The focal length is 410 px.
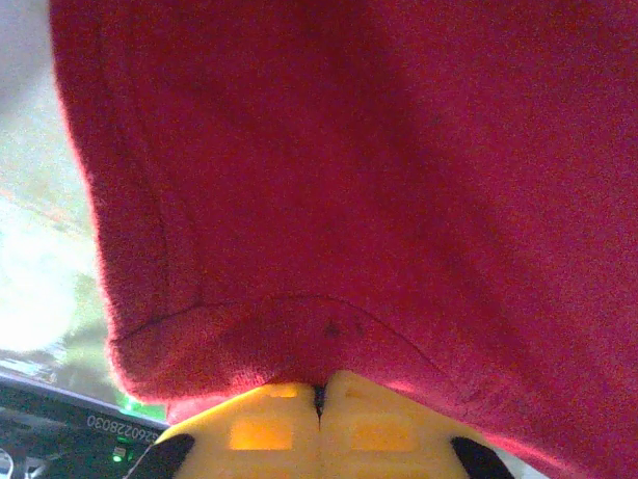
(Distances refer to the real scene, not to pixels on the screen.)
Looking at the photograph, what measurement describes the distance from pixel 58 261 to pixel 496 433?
0.225 meters

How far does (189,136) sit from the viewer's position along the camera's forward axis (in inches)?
4.49

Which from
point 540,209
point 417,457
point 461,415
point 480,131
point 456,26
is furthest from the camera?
point 461,415

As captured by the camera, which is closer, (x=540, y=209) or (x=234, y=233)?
(x=234, y=233)

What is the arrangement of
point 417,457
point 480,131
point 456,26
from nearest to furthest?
point 417,457 < point 456,26 < point 480,131

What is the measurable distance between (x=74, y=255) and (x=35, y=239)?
0.014 meters

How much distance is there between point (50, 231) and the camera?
14.5cm

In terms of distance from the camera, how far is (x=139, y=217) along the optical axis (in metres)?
0.108

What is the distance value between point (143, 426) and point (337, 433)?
0.224 metres

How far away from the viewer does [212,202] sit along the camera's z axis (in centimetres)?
12.0

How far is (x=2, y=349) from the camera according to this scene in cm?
18.4

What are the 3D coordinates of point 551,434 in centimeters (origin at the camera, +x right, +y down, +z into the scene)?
(12.9, 10.8, 22.5)

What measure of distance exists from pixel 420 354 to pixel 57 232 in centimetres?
14.8

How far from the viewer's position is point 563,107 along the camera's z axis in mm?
129

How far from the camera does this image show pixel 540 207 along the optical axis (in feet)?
0.500

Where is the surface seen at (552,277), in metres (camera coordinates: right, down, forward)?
(0.100, 0.017, 0.175)

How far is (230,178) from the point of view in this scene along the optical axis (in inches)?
4.75

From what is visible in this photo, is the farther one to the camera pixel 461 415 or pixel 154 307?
pixel 461 415

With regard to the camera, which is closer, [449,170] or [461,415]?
[449,170]

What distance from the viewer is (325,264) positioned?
140mm

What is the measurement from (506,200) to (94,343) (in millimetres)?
189

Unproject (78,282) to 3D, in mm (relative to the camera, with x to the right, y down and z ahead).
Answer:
(-97, 17, 162)

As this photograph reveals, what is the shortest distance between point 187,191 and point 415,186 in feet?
0.243
